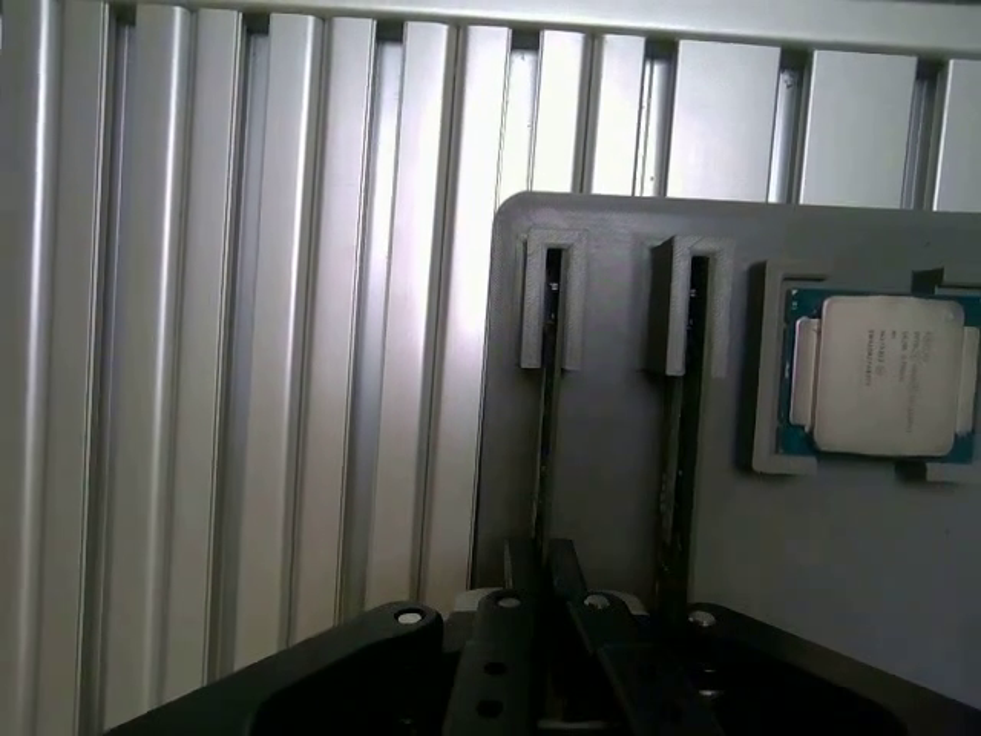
Query: When the processor chip is moved to the ram, does it go right or left in the photo?
Result: left
Query: Can you confirm whether the processor chip is narrower than 50 millimeters?
Result: yes
Query: Say right or left: which way should the grey holder at (859, 569) move to be centred horizontally in this photo?
Result: left
Query: Using the grey holder at (859, 569) as the anchor, which vertical direction in the image is the processor chip? Answer up or down.
Result: up
Query: On screen, must the grey holder at (859, 569) move down or up to reach the ram?
Result: up
